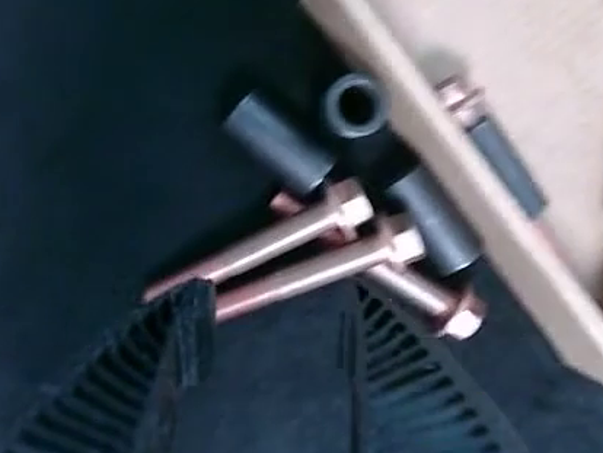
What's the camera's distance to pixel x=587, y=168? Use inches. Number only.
9

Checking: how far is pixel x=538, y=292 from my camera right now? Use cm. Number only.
21

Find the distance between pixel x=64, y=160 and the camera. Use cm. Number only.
21

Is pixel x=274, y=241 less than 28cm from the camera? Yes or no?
Yes

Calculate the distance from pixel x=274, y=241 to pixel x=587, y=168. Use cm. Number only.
11

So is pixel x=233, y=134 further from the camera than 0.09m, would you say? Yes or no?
Yes

